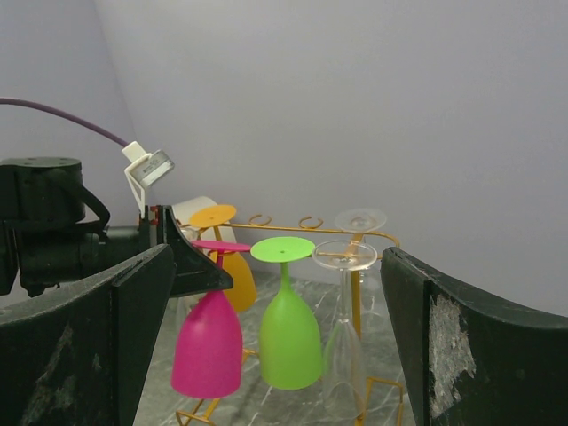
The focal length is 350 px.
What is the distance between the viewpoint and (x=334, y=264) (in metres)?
0.358

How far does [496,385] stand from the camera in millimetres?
66

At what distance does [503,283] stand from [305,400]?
1.523 ft

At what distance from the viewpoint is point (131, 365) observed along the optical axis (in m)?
0.111

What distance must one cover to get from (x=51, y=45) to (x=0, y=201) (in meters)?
0.648

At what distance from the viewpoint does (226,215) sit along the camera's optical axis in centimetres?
53.2

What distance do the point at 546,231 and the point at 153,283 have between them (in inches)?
28.53

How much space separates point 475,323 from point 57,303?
0.314ft

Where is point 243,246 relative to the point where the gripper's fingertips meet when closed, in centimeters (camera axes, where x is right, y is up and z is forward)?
(-5.3, -2.6, 26.8)

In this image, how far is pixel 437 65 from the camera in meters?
0.602

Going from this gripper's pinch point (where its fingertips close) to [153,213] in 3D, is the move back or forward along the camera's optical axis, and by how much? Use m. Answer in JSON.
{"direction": "forward", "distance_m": 0.206}

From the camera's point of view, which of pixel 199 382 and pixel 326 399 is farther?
pixel 326 399

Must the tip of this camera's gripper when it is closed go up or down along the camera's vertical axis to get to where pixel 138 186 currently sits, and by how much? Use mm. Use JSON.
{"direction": "up", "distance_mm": 41}

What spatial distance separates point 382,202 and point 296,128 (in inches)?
9.75

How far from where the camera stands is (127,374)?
0.351 feet

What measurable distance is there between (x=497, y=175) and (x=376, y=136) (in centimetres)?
23.2

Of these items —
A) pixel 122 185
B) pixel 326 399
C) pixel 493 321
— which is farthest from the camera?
pixel 122 185

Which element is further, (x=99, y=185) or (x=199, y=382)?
(x=99, y=185)

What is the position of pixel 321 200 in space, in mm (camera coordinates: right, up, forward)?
(72, 24, 816)

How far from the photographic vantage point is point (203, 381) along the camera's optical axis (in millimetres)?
373

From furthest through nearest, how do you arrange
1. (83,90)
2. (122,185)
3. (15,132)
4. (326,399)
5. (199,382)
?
(122,185) → (83,90) → (15,132) → (326,399) → (199,382)

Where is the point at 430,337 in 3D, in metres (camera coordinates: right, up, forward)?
(0.039, -0.035, 0.096)

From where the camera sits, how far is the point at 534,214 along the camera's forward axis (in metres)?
0.630

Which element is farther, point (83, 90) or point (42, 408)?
point (83, 90)

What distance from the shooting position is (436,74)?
0.609 m

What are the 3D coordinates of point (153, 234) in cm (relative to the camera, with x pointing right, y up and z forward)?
(-14.1, -2.5, 35.6)

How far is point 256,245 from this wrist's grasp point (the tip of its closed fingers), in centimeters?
27.9
